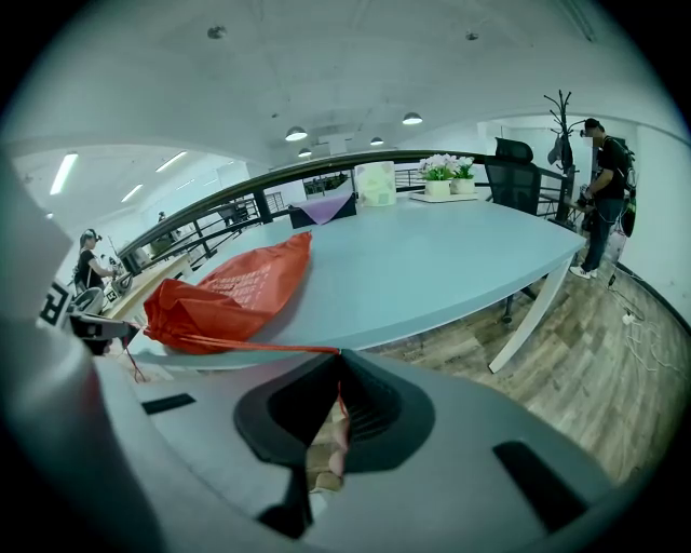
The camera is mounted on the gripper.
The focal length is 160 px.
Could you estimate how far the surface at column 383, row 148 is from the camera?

538.4 centimetres

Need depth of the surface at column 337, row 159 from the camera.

78.1 centimetres

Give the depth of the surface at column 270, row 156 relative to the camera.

487.6 centimetres

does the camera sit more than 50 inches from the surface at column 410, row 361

no

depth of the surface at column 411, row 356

81.0 centimetres

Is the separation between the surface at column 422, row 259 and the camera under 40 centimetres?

yes

